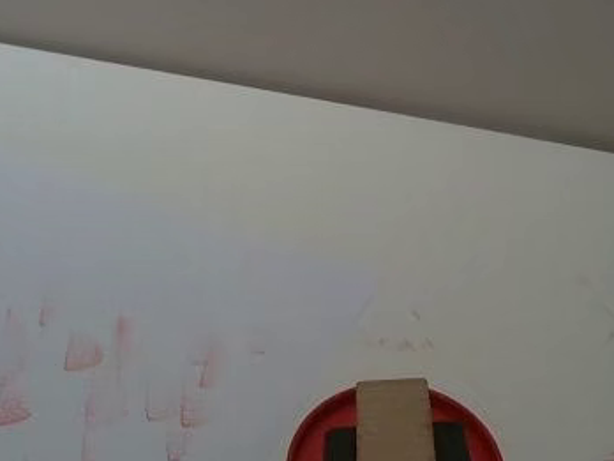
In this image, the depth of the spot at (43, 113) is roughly 35.6 centimeters.
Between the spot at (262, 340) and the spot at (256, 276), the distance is 3.2 centimeters.
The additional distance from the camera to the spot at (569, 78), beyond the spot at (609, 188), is 6.4 centimeters.
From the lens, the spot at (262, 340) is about 24.5 centimeters away.
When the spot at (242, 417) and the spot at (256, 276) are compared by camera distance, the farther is the spot at (256, 276).
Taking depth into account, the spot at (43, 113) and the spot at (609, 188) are 27.5 centimeters apart.
